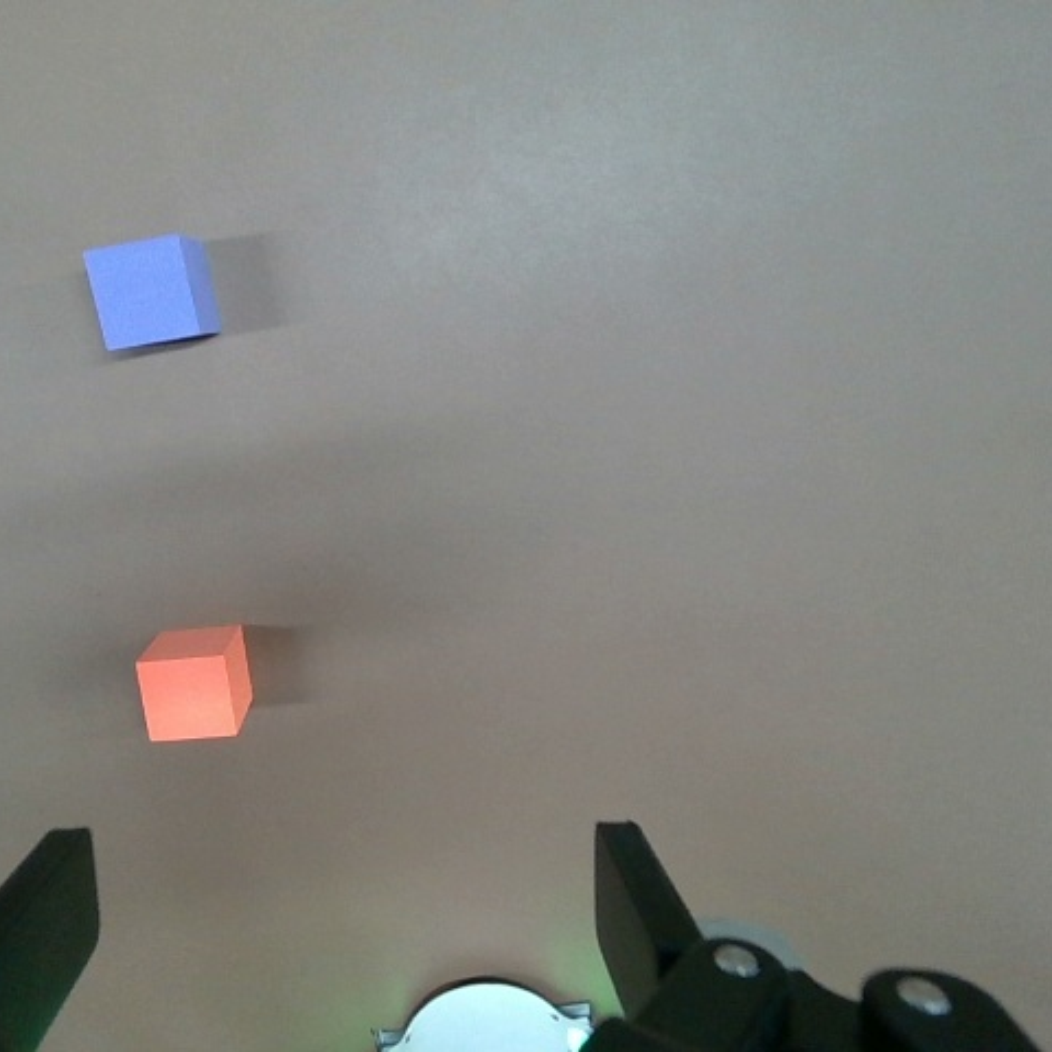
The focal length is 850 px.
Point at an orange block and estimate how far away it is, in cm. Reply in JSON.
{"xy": [193, 684], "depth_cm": 57.9}
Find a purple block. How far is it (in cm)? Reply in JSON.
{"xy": [154, 294], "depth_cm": 50.9}
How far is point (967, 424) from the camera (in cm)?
57.9
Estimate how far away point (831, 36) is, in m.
0.519
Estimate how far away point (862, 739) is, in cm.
64.3
